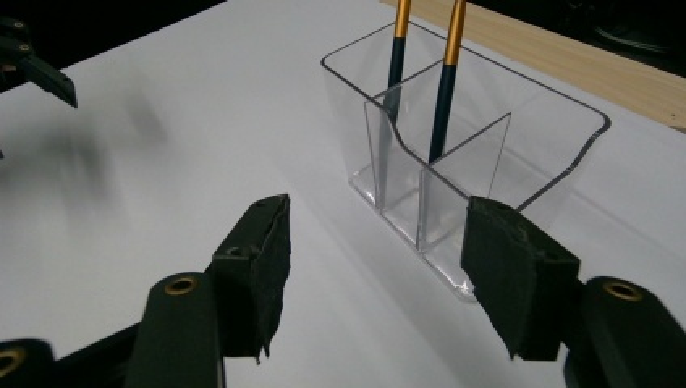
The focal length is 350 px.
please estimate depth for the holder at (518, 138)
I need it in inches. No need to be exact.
Approximately 7in.
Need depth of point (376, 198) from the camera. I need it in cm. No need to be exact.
Somewhere near 23cm.
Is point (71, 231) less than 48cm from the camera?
Yes
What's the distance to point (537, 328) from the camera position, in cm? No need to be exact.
It's 7cm away.
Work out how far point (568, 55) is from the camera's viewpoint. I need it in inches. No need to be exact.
14in, roughly.
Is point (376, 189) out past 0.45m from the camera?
No
